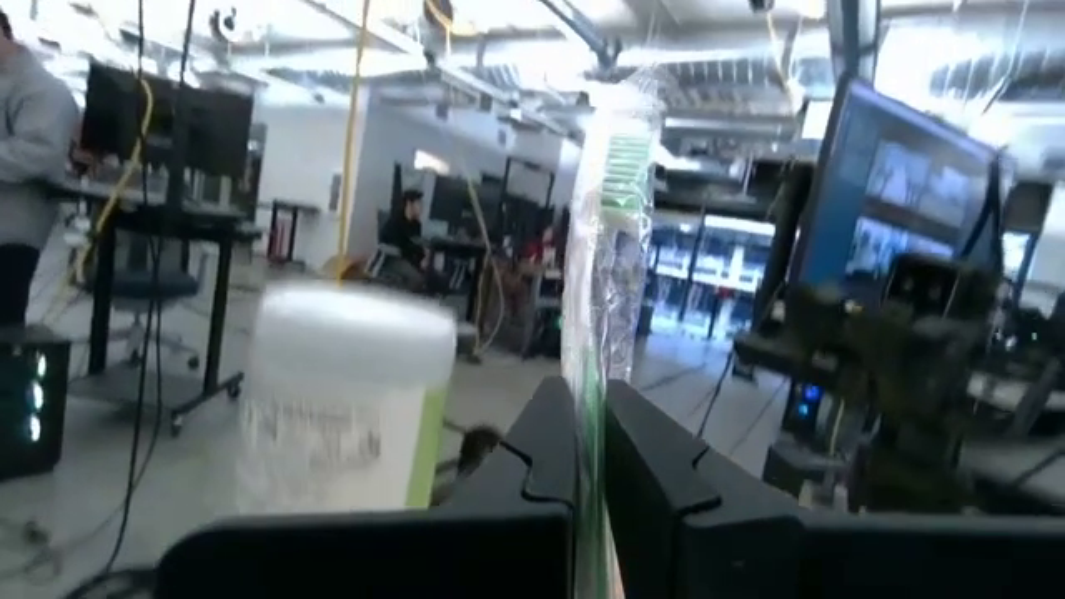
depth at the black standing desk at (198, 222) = 2194 mm
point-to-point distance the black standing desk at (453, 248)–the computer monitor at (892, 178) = 3989 mm
